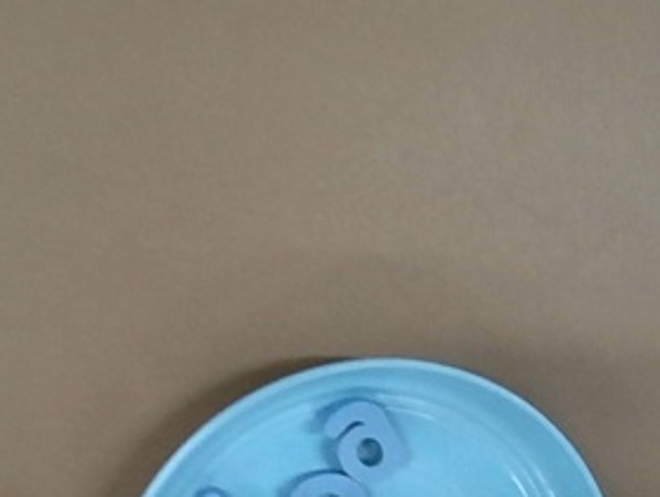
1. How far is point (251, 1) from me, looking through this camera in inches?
13.3 inches
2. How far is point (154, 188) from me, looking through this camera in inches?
13.0 inches
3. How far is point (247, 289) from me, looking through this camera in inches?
13.3 inches
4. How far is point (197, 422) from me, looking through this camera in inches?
13.2 inches
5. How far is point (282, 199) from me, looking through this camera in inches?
13.4 inches
